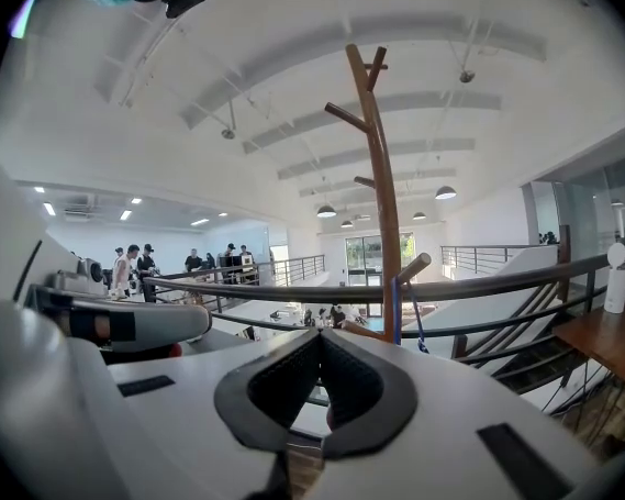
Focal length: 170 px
pixel 176,319 depth estimate	0.10 metres
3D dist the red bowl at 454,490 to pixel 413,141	Not in this picture
strap position in the image	394,304
